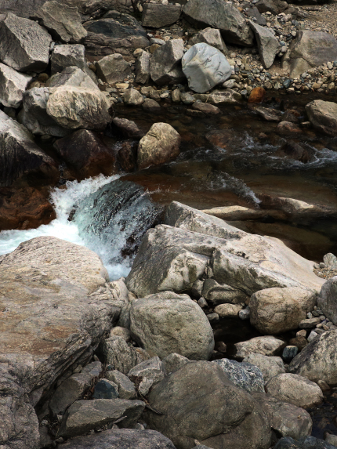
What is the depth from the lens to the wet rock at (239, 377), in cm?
341.6
